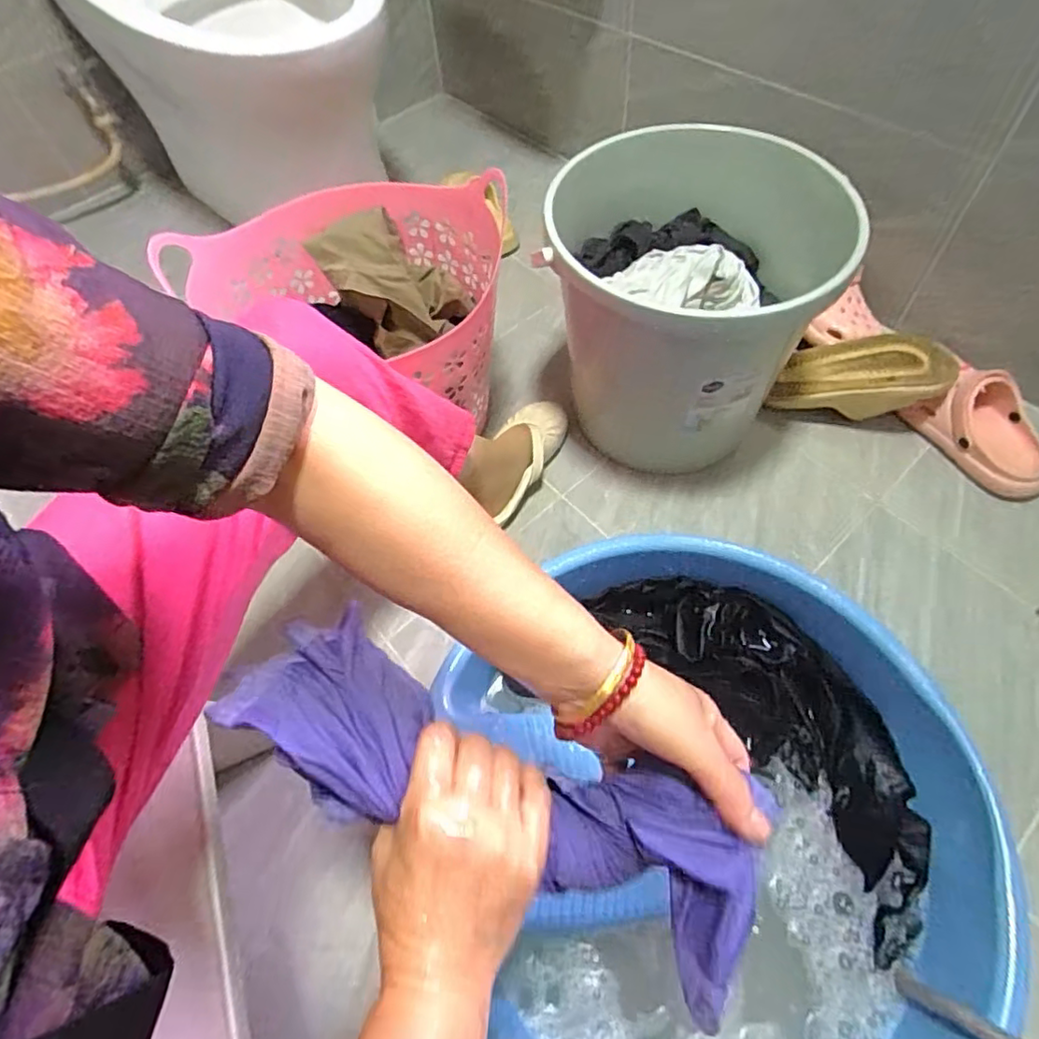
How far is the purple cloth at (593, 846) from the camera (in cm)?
32.8
